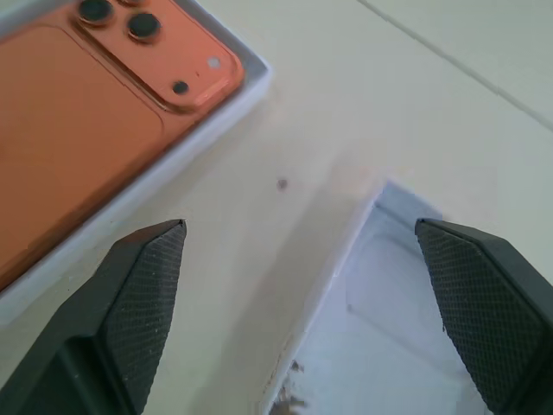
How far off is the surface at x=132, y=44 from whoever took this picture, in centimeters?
15.6 centimeters.

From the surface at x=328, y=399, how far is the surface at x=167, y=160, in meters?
0.124 meters.

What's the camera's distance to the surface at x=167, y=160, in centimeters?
14.7 centimeters.

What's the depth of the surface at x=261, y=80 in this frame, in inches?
6.9 inches.

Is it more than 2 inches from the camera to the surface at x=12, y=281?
Yes.

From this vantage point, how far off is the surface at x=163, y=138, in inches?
5.8 inches.

